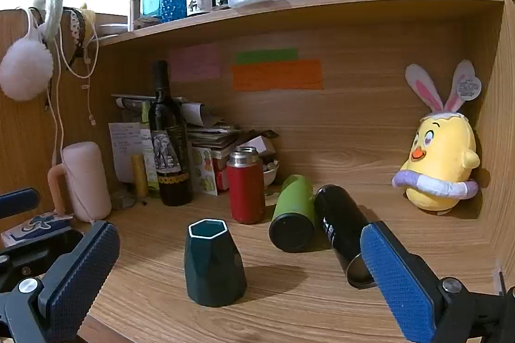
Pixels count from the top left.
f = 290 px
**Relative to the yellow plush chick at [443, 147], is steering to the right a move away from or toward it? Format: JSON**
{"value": "toward"}

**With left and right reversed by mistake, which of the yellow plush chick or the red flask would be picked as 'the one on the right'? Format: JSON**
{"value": "the red flask"}

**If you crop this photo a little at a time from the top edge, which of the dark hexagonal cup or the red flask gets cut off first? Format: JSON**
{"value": "the red flask"}

